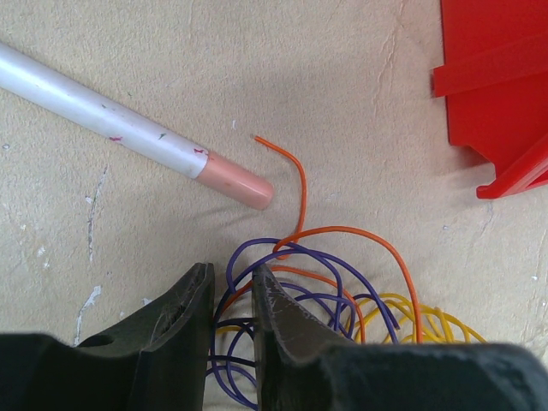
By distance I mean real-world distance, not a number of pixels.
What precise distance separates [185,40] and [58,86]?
0.051 metres

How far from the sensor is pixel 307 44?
0.531 ft

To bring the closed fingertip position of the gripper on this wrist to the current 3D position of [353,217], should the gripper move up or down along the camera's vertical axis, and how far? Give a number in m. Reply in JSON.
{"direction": "up", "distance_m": 0.021}

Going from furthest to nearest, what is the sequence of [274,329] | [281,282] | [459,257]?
1. [459,257]
2. [281,282]
3. [274,329]

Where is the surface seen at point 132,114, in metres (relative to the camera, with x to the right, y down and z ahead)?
(-0.050, -0.032, 0.127)

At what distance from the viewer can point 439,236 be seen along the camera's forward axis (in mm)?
199

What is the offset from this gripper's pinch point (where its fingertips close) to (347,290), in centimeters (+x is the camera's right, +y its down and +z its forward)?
(5.2, 1.4, 3.1)

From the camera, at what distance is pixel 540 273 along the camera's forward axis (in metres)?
0.232

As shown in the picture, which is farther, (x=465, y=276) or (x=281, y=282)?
(x=465, y=276)

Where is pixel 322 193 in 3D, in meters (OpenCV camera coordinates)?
(0.022, -0.005, 0.170)

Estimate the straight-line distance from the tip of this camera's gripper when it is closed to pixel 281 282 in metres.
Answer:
0.028

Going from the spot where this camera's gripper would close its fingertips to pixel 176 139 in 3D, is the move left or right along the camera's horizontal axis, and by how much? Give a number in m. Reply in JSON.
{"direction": "left", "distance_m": 0.018}

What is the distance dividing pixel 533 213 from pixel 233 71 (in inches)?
7.66

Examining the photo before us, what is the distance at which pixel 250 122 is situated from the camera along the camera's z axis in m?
0.154

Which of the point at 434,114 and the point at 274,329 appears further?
the point at 434,114

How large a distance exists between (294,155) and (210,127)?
3.9cm

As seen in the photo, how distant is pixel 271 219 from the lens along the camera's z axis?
161mm

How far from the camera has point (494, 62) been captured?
155 mm

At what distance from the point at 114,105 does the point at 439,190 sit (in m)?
0.161

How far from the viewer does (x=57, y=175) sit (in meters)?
0.128

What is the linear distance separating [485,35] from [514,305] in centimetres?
15.4

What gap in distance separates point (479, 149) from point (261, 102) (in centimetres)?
10.5

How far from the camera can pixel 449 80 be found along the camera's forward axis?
0.177 meters

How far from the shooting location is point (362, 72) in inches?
6.82

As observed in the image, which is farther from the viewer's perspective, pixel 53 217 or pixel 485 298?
pixel 485 298

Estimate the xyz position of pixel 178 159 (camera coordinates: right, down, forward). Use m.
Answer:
(-0.035, -0.017, 0.133)

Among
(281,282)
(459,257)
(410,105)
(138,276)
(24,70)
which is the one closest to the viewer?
(24,70)
